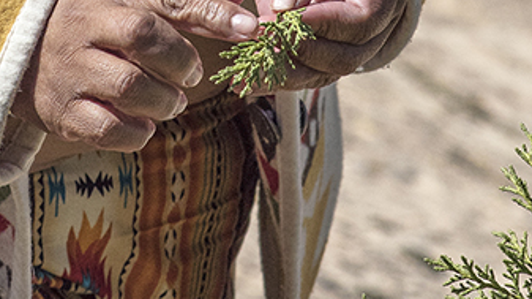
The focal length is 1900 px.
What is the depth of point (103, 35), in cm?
107.3
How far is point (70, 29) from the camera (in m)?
1.09
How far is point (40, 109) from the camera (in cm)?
110.3
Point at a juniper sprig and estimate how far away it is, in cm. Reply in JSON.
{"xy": [266, 54], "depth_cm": 107.9}
